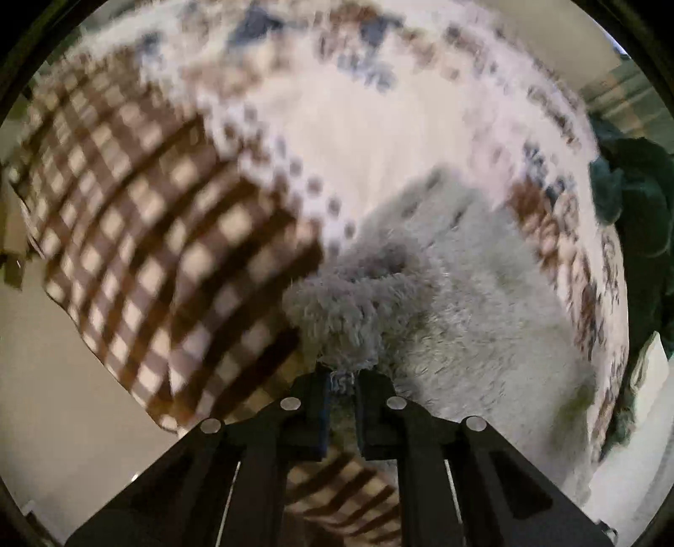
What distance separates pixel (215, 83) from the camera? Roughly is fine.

6 in

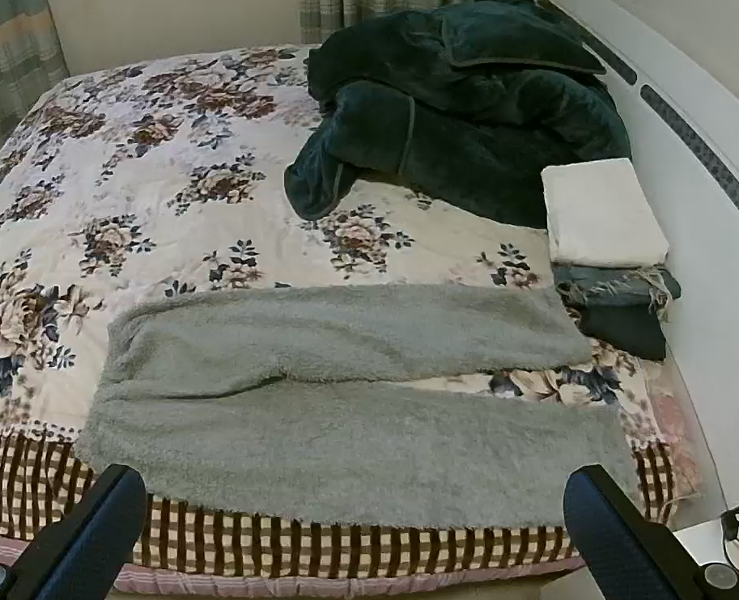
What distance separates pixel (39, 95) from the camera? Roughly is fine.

68 in

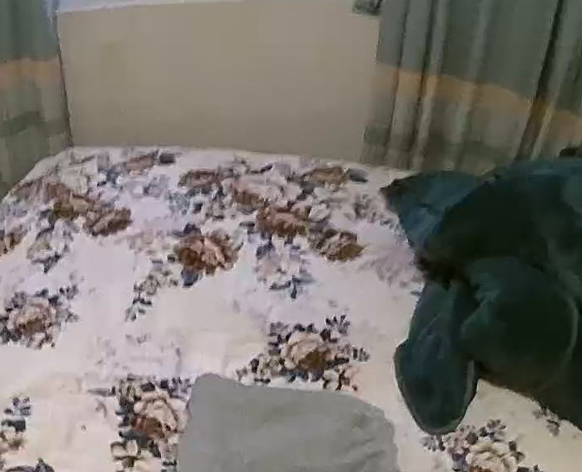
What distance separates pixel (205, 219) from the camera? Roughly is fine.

48 in

